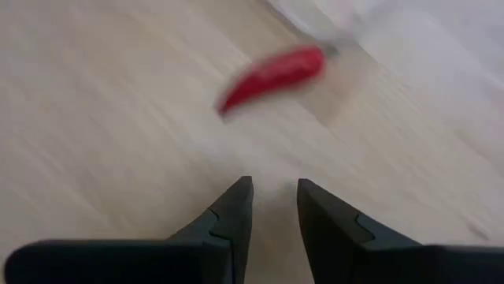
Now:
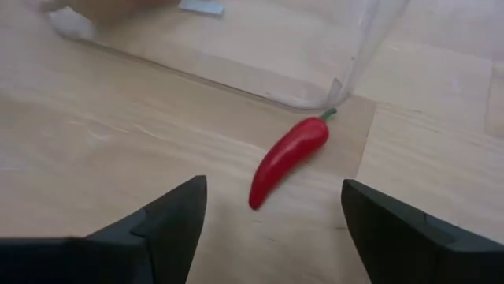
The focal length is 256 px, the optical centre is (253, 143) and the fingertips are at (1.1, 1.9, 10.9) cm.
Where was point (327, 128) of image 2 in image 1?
[322, 64]
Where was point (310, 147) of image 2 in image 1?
[301, 76]
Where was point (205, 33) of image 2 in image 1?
out of view
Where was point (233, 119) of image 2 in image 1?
[230, 16]
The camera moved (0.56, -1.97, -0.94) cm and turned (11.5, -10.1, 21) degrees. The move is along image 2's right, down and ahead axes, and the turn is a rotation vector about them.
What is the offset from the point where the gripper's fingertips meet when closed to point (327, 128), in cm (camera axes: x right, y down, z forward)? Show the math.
Match in image 1: (322, 64)
Lens distortion: small
With the camera's turn undone = (322, 64) rotated by (-11.5, 10.1, -21) degrees = (343, 87)
Disparity in y = 87 - 128 = -41 px
Pixels from centre = 87 - 143 = -56 px
Depth = (focal length * move down - pixels from centre * move ahead) / disparity = (256 * (-1.97) - (-56) * (-0.94)) / (-41) = (-504.32 - 52.64) / (-41) = -556.96 / (-41) = 13.6 cm
Right of the camera = (x - centre x) * depth / focal length = (327 - 253) * 13.6 / 256 = 3.9 cm
Down from the camera = (y - centre y) * depth / focal length = (128 - 143) * 13.6 / 256 = -0.8 cm
Offset = (right, down, depth) - fingertips = (3.9, -0.8, 13.6) - (1.1, 1.9, 10.9) = (2.8, -2.7, 2.7) cm
Between the fingers? no
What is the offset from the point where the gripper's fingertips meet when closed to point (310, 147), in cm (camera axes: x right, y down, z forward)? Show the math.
Match in image 1: (301, 76)
Lens distortion: small
With the camera's turn undone = (301, 76) rotated by (-11.5, 10.1, -21) degrees = (327, 105)
Disparity in y = 105 - 147 = -42 px
Pixels from centre = 105 - 143 = -38 px
Depth = (focal length * move down - pixels from centre * move ahead) / disparity = (256 * (-1.97) - (-38) * (-0.94)) / (-42) = (-504.32 - 35.72) / (-42) = -540.04 / (-42) = 12.9 cm
Right of the camera = (x - centre x) * depth / focal length = (310 - 253) * 12.9 / 256 = 2.9 cm
Down from the camera = (y - centre y) * depth / focal length = (147 - 143) * 12.9 / 256 = 0.2 cm
Offset = (right, down, depth) - fingertips = (2.9, 0.2, 12.9) - (1.1, 1.9, 10.9) = (1.8, -1.7, 2.0) cm
Between the fingers? no
